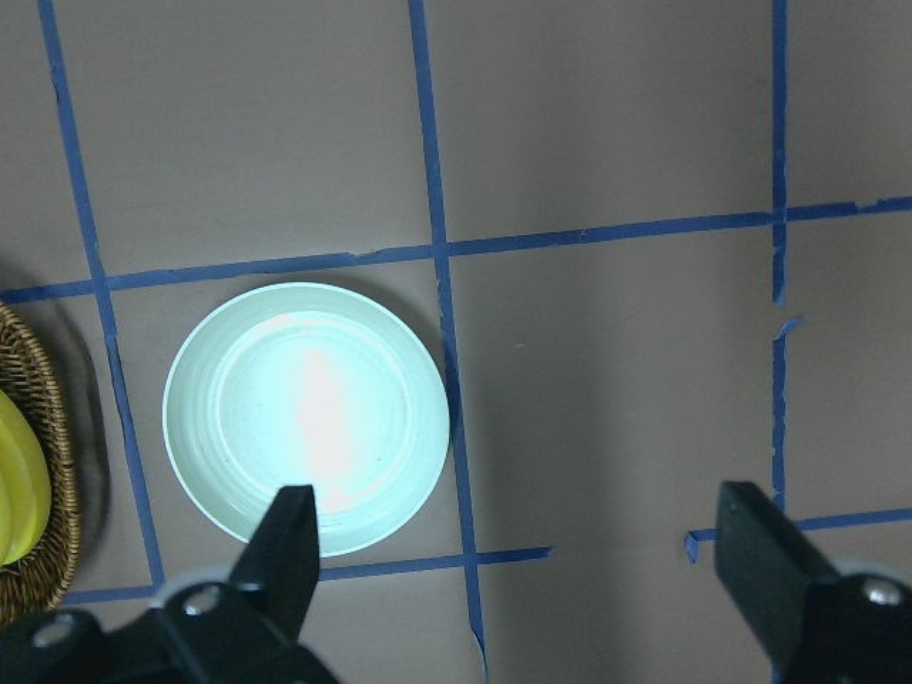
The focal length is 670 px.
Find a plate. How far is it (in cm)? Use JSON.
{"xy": [299, 385], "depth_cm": 47.3}
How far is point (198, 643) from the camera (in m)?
0.090
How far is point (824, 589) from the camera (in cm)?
10.8
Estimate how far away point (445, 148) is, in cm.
45.0
